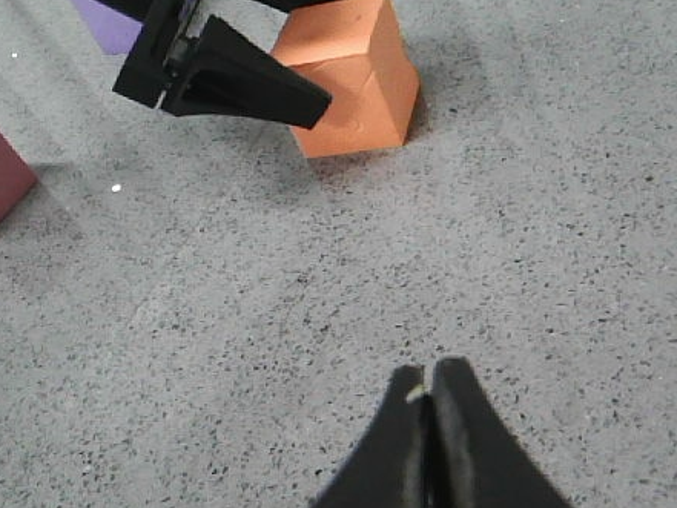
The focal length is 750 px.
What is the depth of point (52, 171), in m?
0.500
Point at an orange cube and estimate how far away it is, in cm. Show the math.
Position in the image: (343, 43)
Opposite edges: (332, 1), (362, 149)
Span in pixels = √((362 - 332)² + (149 - 1)²) = 151 px
Real span ≈ 8.2 cm
Distance = focal length · real span / span in pixels = 750 · 8.2 / 151 = 40.7 cm
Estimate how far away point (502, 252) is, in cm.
33.8
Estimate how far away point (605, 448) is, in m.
0.258
